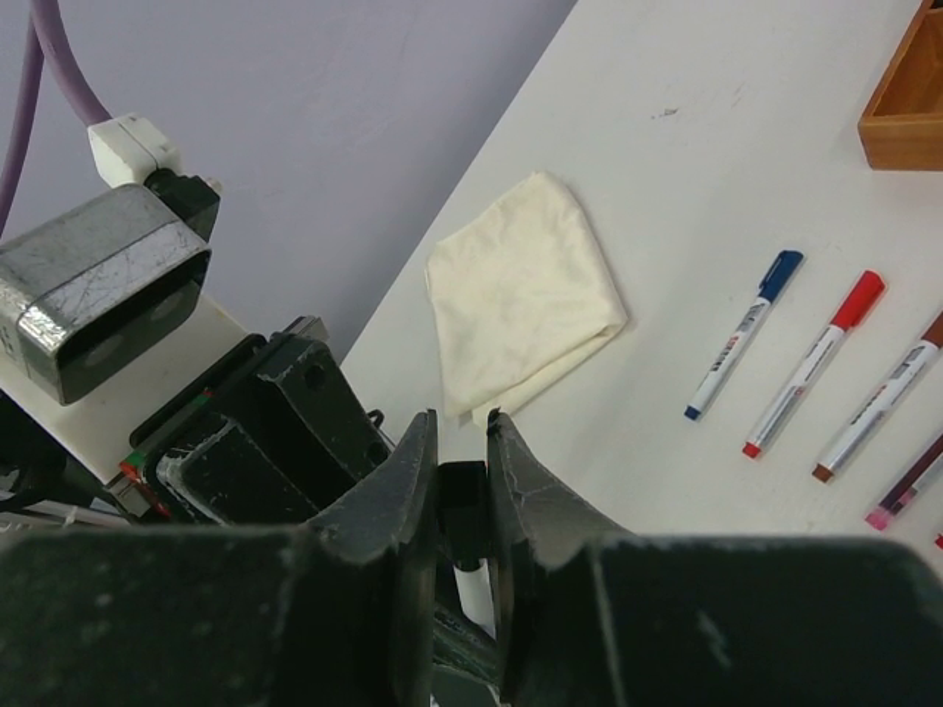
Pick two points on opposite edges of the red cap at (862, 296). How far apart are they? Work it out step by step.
Actual span ≈ 3.9 cm
Endpoints: (842, 327), (877, 274)
Span in the image = √((877 − 842)² + (327 − 274)²) = 64 px
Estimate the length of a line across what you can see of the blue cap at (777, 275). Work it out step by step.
Actual span ≈ 4.0 cm
Endpoints: (763, 298), (795, 250)
Span in the image = √((795 − 763)² + (298 − 250)²) = 58 px
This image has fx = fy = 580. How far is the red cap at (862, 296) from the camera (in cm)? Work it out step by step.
Depth = focal length × actual span ÷ span in the image = 580 × 3.9 ÷ 64 = 35.3 cm
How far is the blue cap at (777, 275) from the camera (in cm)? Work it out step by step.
Depth = focal length × actual span ÷ span in the image = 580 × 4.0 ÷ 58 = 40.0 cm
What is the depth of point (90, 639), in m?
0.031
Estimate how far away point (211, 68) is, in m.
0.612
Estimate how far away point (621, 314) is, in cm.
47.8
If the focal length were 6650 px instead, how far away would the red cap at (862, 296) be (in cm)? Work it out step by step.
Depth = focal length × actual span ÷ span in the image = 6650 × 3.9 ÷ 64 = 405.2 cm
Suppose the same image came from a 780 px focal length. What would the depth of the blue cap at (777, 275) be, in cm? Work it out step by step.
Depth = focal length × actual span ÷ span in the image = 780 × 4.0 ÷ 58 = 53.8 cm
